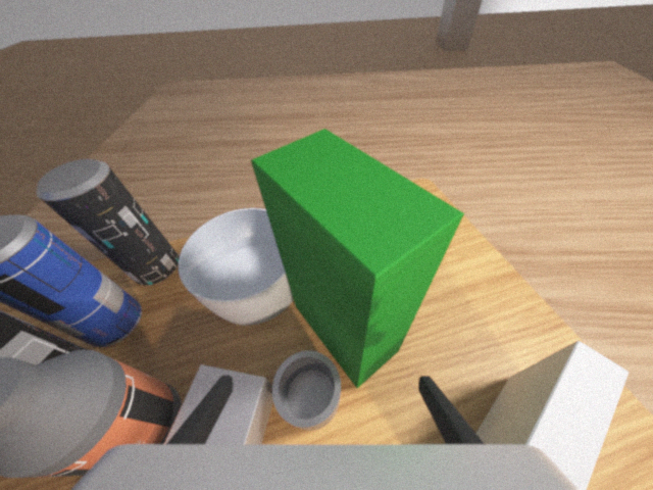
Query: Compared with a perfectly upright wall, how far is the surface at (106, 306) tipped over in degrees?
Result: 0 degrees
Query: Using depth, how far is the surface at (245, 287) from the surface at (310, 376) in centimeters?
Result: 12 cm
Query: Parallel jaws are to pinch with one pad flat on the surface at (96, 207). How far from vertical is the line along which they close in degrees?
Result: 90 degrees
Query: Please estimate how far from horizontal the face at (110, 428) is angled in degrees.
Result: 89 degrees
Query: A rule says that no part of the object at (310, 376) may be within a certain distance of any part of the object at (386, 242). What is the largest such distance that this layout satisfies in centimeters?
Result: 1 cm
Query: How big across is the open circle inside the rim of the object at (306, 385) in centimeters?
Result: 4 cm
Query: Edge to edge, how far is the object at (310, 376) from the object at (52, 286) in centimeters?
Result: 17 cm
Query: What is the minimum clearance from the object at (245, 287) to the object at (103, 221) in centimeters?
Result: 4 cm
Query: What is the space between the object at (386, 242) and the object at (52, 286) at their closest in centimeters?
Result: 16 cm
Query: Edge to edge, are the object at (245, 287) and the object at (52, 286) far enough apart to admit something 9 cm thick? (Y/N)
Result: N
